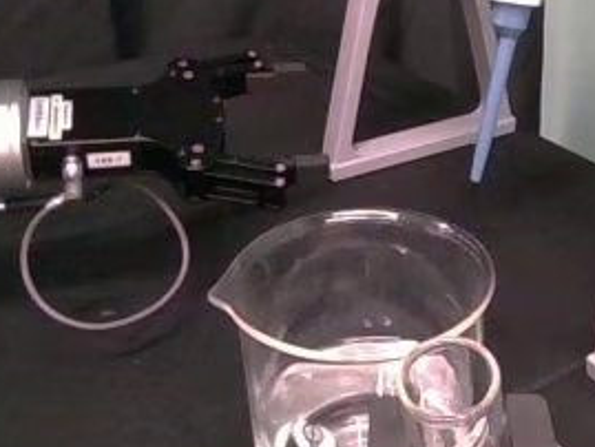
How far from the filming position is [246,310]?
1.016 feet

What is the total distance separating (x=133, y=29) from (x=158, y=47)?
0.032 m

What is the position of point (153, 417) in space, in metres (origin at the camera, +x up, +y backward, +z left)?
(-0.092, -0.435, 0.067)

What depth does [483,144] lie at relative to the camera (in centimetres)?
46.6

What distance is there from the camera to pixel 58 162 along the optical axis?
1.466 ft

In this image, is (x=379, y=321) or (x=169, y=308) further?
(x=169, y=308)

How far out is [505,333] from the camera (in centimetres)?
47.2

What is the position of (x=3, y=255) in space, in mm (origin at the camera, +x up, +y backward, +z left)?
(-19, -572, 183)

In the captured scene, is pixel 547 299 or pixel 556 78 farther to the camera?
pixel 556 78

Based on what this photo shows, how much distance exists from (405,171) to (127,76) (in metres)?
0.332

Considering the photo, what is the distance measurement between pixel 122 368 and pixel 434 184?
0.265 m

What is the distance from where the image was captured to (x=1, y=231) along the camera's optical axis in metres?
0.596

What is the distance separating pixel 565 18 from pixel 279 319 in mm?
799

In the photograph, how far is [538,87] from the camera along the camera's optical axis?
3.378ft

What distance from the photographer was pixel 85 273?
54.5 centimetres

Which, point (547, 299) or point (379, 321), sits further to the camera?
point (547, 299)

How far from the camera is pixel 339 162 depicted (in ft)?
2.081

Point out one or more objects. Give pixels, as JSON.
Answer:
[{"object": "tube", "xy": [454, 421]}]
